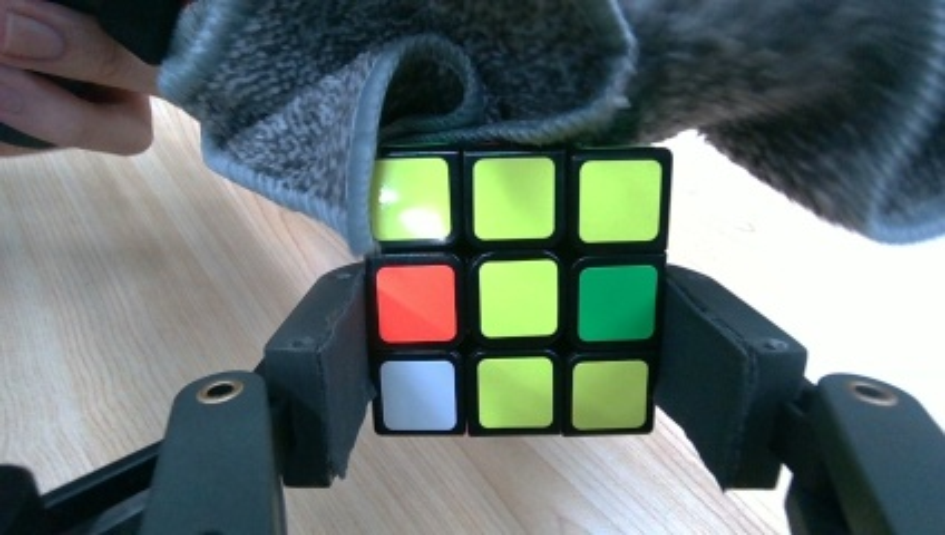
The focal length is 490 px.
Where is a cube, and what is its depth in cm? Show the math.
Pixel: (518, 290)
Edge pixels: (368, 288), (662, 293)
Apparent size = √((662 − 368)² + (293 − 288)²) = 294 px
Physical size ≈ 5.4 cm
Depth = focal length × physical size ÷ apparent size = 490 × 5.4 ÷ 294 = 9.0 cm
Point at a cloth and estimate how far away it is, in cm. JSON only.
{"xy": [446, 76], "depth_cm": 11.0}
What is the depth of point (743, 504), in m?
0.172
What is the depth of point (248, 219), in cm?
23.5
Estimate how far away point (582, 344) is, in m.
0.091
